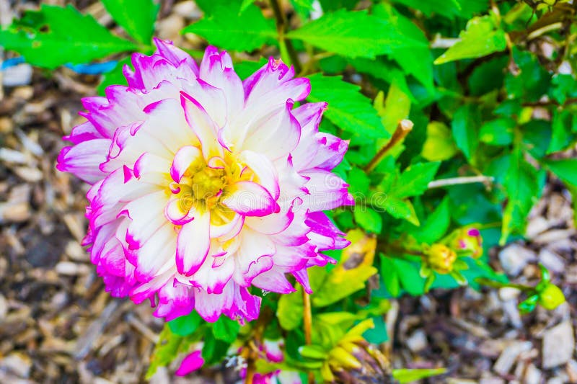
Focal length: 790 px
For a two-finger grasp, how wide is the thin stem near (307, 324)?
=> 5 mm
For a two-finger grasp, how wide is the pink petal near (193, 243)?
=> 16 mm
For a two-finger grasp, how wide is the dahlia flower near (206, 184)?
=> 140 mm
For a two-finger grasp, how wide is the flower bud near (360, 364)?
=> 26 mm
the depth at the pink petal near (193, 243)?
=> 379 mm
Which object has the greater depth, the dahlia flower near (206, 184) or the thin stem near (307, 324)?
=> The thin stem
